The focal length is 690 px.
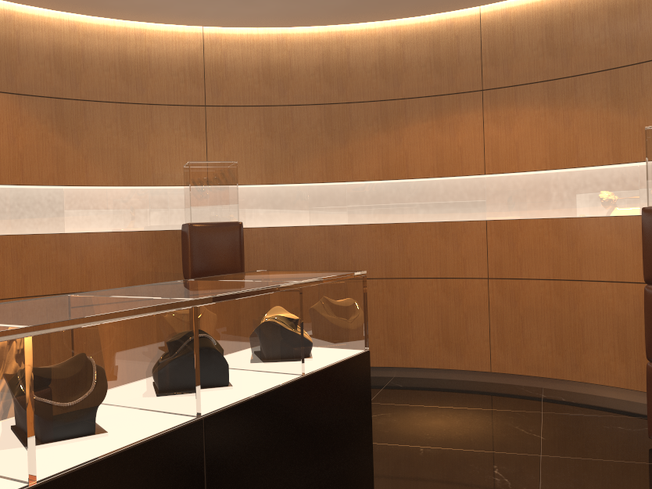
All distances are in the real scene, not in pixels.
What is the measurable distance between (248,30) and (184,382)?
503 centimetres

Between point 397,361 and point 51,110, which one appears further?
point 397,361

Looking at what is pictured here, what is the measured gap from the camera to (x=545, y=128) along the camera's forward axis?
5835 mm

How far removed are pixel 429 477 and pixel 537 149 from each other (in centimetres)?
310

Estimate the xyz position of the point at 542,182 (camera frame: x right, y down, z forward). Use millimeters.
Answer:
(1828, -522, 5872)

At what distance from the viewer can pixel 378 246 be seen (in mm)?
6520

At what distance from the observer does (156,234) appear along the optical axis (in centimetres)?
629

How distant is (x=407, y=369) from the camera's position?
258 inches

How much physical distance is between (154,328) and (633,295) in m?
4.44

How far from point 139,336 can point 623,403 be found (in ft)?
15.1

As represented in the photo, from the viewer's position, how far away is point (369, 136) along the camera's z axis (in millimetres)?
6507

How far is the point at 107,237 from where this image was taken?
608 centimetres

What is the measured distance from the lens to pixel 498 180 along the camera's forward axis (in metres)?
6.10

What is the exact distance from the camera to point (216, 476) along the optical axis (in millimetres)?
2237

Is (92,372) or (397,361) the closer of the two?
(92,372)

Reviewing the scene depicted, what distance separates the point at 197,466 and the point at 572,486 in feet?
8.06

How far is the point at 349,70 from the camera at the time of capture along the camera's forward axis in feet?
21.4

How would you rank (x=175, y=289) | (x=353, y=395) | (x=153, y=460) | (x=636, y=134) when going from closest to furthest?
(x=153, y=460)
(x=175, y=289)
(x=353, y=395)
(x=636, y=134)

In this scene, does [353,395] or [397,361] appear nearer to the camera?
[353,395]

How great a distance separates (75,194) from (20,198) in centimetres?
46

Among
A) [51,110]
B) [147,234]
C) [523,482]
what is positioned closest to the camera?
[523,482]

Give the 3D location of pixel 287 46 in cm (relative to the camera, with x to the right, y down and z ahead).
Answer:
(-37, -188, 654)

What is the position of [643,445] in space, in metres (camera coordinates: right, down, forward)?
(2.00, 1.26, 4.43)
